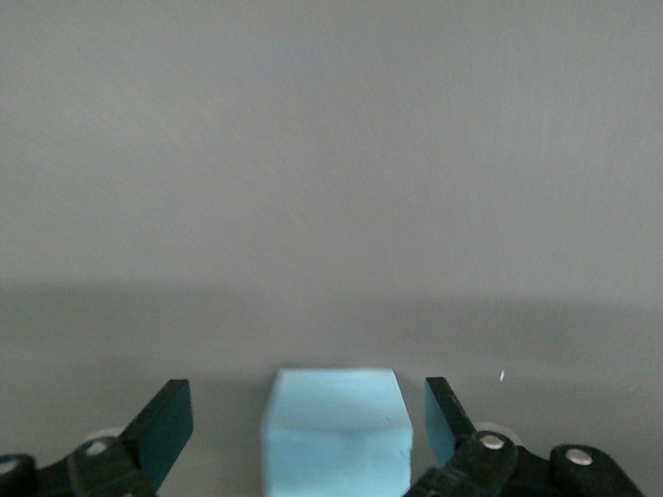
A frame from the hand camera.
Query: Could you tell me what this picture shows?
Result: A light blue block sits on a plain grey surface between the two black fingers of an open gripper.
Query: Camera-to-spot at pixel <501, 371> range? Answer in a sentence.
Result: The spot at pixel <501, 371> sits about 9 inches away.
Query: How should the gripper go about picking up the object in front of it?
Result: Center the open fingers around the block and close them gently on its opposite sides.
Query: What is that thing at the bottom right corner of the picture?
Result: It's one of the gripper's black fingers, with silver fasteners on it.
